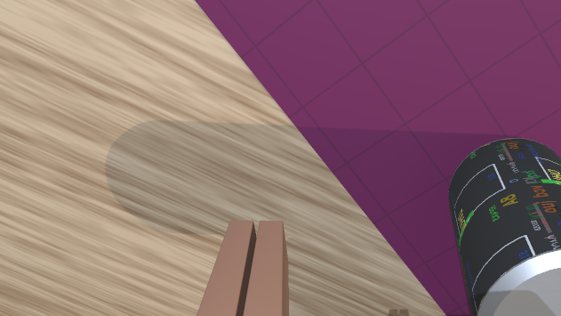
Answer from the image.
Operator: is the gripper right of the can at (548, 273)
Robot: no
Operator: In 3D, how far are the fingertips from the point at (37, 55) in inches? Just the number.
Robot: 10.2
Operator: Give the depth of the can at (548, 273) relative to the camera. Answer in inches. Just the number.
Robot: 7.1
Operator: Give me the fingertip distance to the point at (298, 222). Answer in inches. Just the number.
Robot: 8.8
